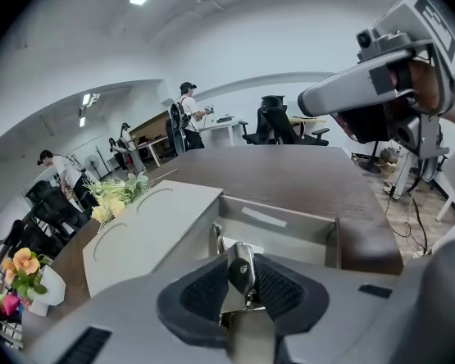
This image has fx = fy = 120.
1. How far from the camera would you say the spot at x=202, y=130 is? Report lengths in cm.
243.2 cm
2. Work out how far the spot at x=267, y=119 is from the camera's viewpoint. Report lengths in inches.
53.4 in
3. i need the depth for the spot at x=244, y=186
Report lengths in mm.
289 mm
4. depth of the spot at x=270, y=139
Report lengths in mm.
1820 mm
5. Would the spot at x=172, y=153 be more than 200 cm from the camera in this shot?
Yes
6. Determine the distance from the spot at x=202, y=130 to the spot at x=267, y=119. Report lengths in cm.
148.4 cm
